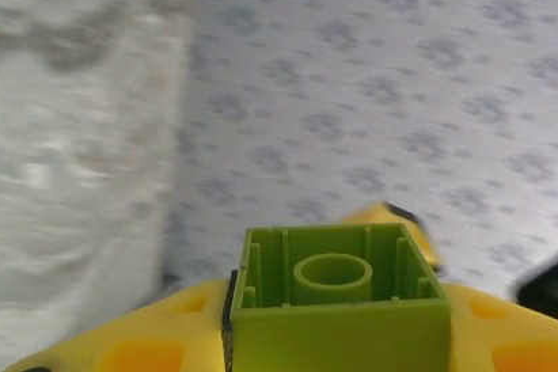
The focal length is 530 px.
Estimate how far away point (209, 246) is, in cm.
73.4
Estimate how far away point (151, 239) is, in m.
0.630
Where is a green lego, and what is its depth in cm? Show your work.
Location: (341, 330)
Endpoints: (231, 330), (451, 320)
Span in the image = √((451 - 231)² + (330 - 320)²) = 220 px
Actual span ≈ 3.0 cm
Depth = focal length × actual span / span in the image = 530 × 3.0 / 220 = 7.2 cm
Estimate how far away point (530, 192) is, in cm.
64.1
